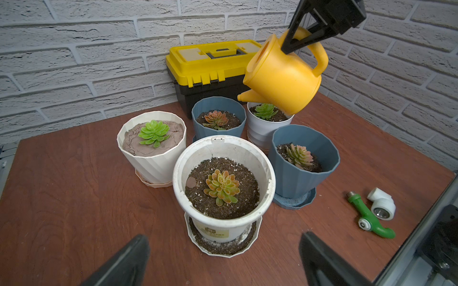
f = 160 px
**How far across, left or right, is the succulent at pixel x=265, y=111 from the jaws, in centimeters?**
11.3 cm right.

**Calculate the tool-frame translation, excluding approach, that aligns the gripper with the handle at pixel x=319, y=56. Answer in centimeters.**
15.8 cm right / 9.4 cm up.

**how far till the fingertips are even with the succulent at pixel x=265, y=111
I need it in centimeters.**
About 38.1 cm.

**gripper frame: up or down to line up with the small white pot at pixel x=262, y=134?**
Down.

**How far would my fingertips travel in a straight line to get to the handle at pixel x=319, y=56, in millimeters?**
About 303 mm.

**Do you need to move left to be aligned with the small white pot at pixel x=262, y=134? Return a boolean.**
False

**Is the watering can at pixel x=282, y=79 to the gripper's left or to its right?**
Right.

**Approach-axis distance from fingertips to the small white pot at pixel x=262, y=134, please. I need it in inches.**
About 13.6 in.

